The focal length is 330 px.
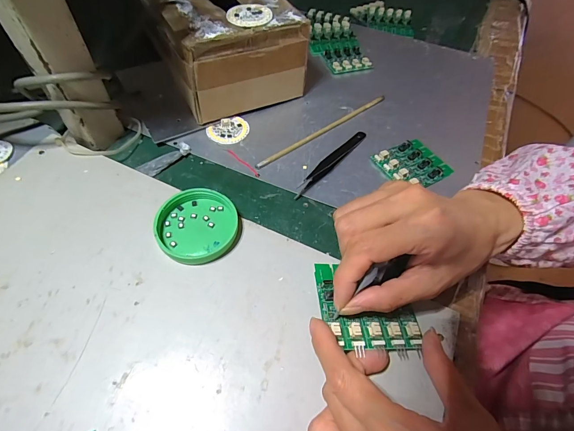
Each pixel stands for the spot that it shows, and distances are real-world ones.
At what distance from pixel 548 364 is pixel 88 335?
16.21 inches

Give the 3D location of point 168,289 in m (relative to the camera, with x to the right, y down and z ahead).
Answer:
(-0.088, 0.055, 0.239)

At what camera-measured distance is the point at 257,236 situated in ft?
0.874

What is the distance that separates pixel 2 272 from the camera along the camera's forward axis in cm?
23.6

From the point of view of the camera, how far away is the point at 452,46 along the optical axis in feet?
1.590

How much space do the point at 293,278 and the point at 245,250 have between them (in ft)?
0.145

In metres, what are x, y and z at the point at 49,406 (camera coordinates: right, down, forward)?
(-0.143, 0.115, 0.192)

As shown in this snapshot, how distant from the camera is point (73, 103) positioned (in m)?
0.273

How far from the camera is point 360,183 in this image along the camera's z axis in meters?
0.312

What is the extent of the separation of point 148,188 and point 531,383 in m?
0.412

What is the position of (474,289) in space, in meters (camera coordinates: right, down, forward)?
(0.144, 0.057, 0.254)

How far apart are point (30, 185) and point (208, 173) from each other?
6.03 inches

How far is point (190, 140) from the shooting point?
0.335m

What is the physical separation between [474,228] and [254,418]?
181mm

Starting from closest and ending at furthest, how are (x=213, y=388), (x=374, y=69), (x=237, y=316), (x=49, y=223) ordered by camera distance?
(x=213, y=388) → (x=237, y=316) → (x=49, y=223) → (x=374, y=69)

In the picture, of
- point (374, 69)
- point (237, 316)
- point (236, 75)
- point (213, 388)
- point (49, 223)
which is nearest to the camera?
point (213, 388)

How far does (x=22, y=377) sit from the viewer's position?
0.199m

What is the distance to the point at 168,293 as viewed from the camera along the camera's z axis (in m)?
0.237

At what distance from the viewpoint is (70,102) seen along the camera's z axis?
0.893 ft

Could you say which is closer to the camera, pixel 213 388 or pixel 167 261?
pixel 213 388

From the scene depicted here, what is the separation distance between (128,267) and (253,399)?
0.132 m

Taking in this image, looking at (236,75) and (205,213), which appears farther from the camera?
(236,75)

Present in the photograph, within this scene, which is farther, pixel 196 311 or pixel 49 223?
pixel 49 223
